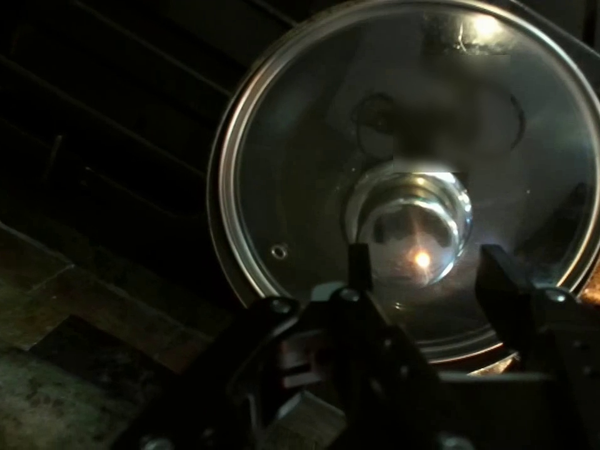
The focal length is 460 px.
From the lens, the spot at (586, 200) is about 19.9 centimeters away.
Of the spot at (535, 430) and the spot at (18, 363), the more distant from the viewpoint is the spot at (18, 363).
The spot at (374, 303) lies at roughly 12.2 centimeters from the camera.
In camera coordinates, the spot at (549, 208) has a depth of 20.6 centimeters.
The depth at the spot at (155, 367) is 33.7 centimeters.
The range from the camera to the spot at (555, 122) is 19.7 centimeters.
The real-world distance between the spot at (555, 122) and the spot at (549, 208) is approximately 3.9 centimeters.
A straight line from the spot at (586, 200) to the spot at (535, 430) would be 15.6 centimeters long.
